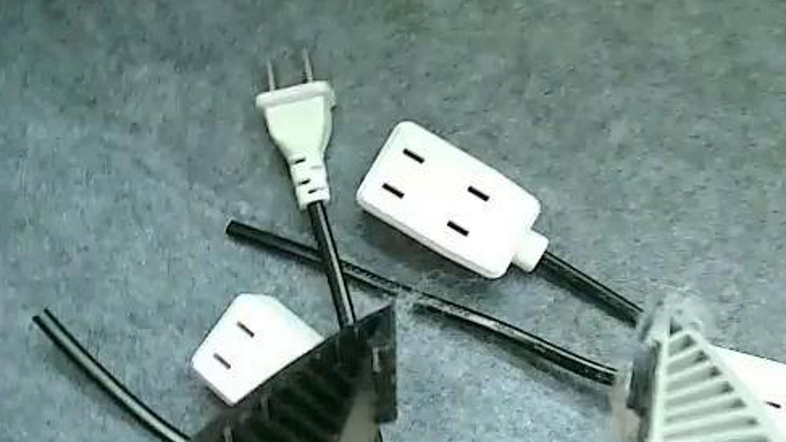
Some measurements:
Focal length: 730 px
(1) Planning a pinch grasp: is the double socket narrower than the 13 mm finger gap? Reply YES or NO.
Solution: NO.
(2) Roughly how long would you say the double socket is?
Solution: Approx. 53 mm.
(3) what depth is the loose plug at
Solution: Approx. 234 mm.
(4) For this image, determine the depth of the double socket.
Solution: Approx. 211 mm.
